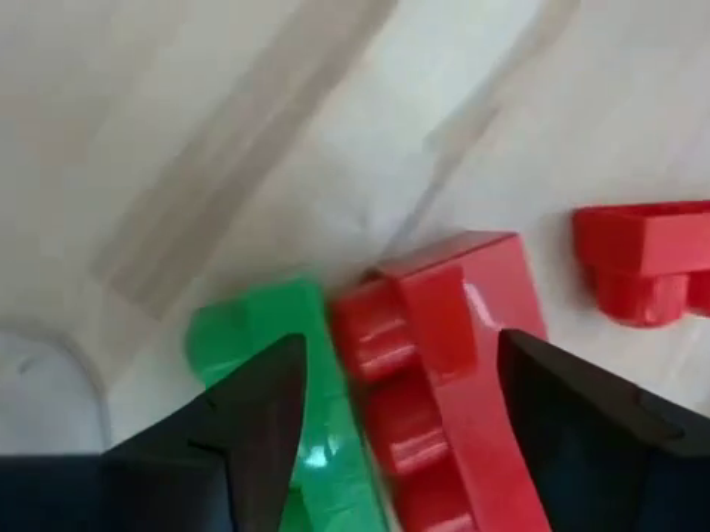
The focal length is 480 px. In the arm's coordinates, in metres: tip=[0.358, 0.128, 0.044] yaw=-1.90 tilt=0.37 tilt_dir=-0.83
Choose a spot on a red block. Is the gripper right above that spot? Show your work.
Red block: at (444, 386)
Spot straight below the gripper: (375, 334)
Gap right in the image: about 0.020 m
Gap up in the image: about -0.015 m
Image right, in the arm's axes = (cos(yaw), sin(yaw)) = (cos(-1.90), sin(-1.90)) = (-0.323, -0.946)
Image up, in the arm's axes = (-sin(yaw), cos(yaw)) = (0.946, -0.323)
Move = gap right * image right + gap up * image up = 0.020 * (-0.323, -0.946) + (-0.015) * (0.946, -0.323) = (-0.021, -0.014) m
New position = tip + move = (0.358, 0.128) + (-0.021, -0.014) = (0.337, 0.114) m
Length of the move = sqrt((-0.021)^2 + (-0.014)^2) = 0.025 m
Lined up (within 0.02 m)? 0.025 >= 0.02, so no
